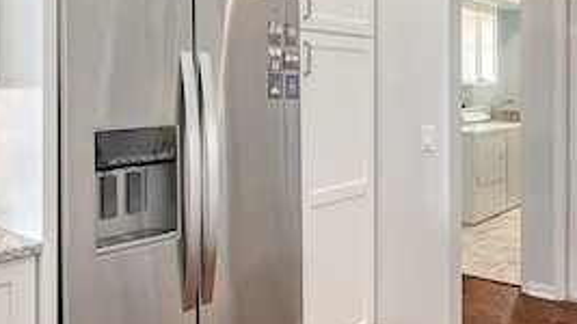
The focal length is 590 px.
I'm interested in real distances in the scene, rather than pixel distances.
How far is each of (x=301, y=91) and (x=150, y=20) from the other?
28.2 inches

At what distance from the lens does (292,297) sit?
2.50 metres

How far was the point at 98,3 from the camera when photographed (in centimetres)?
186

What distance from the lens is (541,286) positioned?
359 cm

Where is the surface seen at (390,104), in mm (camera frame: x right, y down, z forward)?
(493, -273, 2777)

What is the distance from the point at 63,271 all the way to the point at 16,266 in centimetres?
11

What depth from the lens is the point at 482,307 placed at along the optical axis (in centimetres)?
352

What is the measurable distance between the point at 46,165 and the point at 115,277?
0.40m

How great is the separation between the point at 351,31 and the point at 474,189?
321cm

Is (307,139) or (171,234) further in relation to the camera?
(307,139)

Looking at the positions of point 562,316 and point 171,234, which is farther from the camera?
point 562,316

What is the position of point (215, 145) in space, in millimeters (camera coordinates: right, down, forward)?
(-221, -65, 2111)

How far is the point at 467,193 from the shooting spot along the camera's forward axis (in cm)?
535

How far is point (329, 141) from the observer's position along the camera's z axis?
265cm

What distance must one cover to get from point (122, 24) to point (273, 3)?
1.91ft

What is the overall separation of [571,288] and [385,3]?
7.12ft

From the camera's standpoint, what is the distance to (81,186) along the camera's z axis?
75.3 inches

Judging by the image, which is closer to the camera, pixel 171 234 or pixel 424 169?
pixel 171 234

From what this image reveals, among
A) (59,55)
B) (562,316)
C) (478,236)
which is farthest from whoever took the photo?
(478,236)

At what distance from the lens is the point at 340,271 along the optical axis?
9.11 ft

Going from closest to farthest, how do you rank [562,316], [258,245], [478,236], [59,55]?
[59,55] → [258,245] → [562,316] → [478,236]

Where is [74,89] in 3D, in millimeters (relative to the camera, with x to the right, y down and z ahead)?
(-573, -219, 1858)

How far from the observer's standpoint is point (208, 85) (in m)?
2.08
